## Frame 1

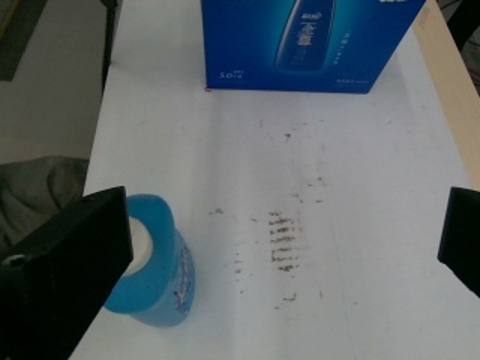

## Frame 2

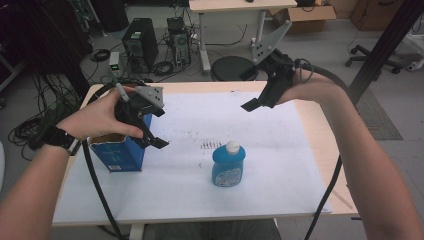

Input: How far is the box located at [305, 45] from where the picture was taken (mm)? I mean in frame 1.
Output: 405 mm
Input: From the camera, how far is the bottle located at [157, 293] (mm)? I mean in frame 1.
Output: 220 mm
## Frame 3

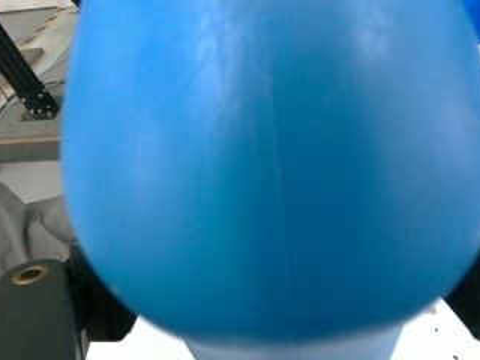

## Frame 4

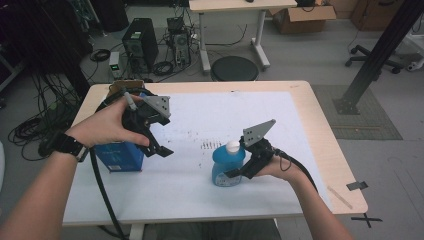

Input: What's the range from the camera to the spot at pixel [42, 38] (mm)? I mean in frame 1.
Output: 1375 mm
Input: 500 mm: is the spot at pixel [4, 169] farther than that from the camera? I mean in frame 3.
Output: yes
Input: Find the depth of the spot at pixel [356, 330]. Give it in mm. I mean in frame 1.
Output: 343 mm
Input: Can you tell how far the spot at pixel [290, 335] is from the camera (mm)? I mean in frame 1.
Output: 340 mm
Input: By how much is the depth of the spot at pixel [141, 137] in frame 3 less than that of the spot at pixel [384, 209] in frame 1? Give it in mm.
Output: 361 mm
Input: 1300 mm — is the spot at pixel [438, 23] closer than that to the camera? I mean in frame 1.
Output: yes
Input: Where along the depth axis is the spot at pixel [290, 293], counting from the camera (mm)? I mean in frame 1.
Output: 358 mm
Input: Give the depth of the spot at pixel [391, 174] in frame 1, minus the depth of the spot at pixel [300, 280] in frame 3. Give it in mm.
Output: 383 mm
